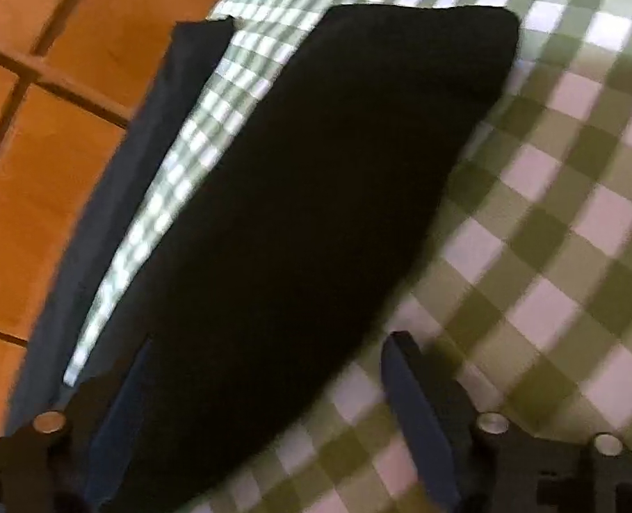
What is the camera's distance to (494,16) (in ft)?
0.426

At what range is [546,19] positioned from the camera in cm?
12.3

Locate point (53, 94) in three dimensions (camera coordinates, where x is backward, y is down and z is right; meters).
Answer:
(-0.401, -0.182, -0.298)

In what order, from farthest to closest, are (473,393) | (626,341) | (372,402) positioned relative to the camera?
1. (372,402)
2. (473,393)
3. (626,341)

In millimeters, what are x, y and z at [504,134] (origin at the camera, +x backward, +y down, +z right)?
(-127, -38, 62)

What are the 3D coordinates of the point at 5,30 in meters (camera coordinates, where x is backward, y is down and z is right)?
(-0.335, -0.246, -0.338)

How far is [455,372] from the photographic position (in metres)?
0.117

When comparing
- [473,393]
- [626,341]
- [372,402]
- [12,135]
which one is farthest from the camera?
[12,135]

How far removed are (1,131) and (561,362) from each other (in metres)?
0.543

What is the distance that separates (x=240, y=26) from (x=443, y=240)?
29.1cm

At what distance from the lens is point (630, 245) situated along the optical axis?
9.0cm

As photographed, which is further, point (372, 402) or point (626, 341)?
point (372, 402)

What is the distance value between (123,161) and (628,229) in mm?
369

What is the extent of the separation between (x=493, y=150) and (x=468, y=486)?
102 mm

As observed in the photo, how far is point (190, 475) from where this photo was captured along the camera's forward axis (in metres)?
0.160

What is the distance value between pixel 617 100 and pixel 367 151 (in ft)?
0.294

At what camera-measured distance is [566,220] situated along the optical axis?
4.19 inches

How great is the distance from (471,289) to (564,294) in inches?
1.13

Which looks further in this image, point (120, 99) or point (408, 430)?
point (120, 99)

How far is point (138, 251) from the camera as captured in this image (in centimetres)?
29.6

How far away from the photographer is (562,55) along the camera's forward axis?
116 millimetres

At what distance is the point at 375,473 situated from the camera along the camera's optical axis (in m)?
0.122

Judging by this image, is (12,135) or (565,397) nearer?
(565,397)
